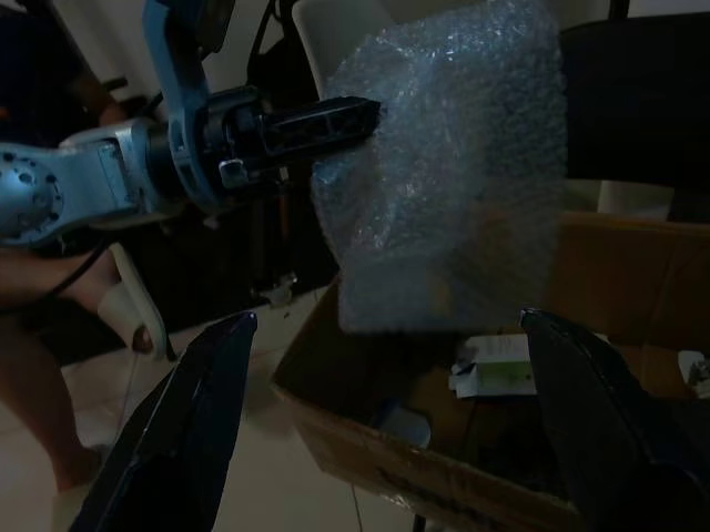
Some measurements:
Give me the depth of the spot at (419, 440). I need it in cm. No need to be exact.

Maybe 51 cm.

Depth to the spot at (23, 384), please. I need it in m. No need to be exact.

I'd estimate 0.90 m.

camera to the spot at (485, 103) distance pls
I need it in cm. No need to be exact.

Depth: 22 cm.

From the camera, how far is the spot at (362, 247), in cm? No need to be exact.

24 cm, roughly.

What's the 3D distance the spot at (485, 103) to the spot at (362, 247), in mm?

I'd say 94 mm.

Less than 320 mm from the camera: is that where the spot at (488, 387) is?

Nope

